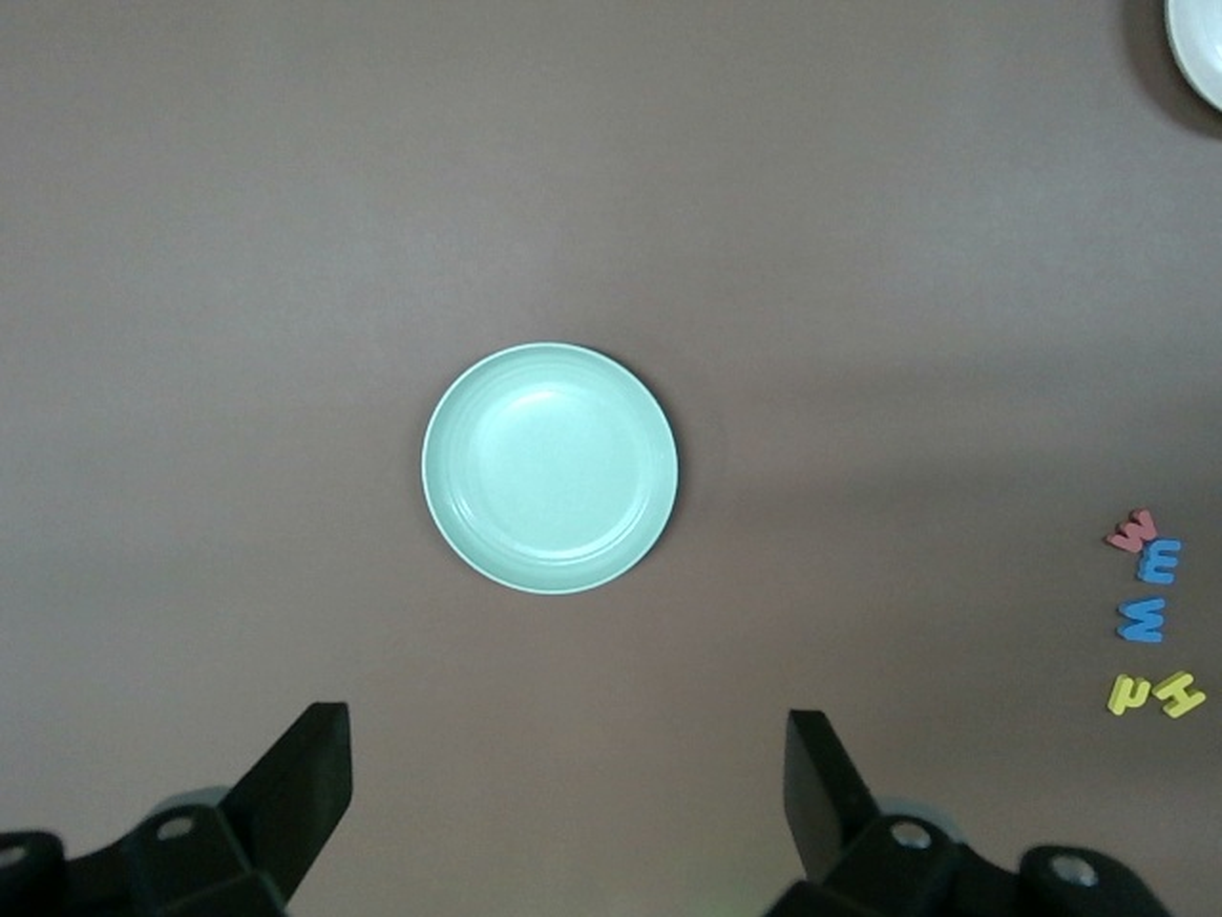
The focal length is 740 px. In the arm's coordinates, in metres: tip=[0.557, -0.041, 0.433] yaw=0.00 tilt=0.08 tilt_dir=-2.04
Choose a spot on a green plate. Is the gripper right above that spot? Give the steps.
Green plate: at (548, 472)
Going straight down, the gripper lands at: (622, 460)
Gap right in the picture ≈ -0.060 m
Gap up in the picture ≈ -0.009 m
Picture right, in the arm's axes = (cos(yaw), sin(yaw)) = (cos(0.00), sin(0.00)) = (1.000, 0.000)
Picture up, in the arm's axes = (-sin(yaw), cos(yaw)) = (0.000, 1.000)
Move = gap right × picture right + gap up × picture up = -0.060 × (1.000, 0.000) + (-0.009) × (0.000, 1.000) = (-0.060, -0.009) m
New position = tip + move = (0.557, -0.041) + (-0.060, -0.009) = (0.497, -0.050) m
Length of the move = √((-0.060)² + (-0.009)²) = 0.061 m
Lined up (within 0.02 m)? 0.061 ≥ 0.02, so no
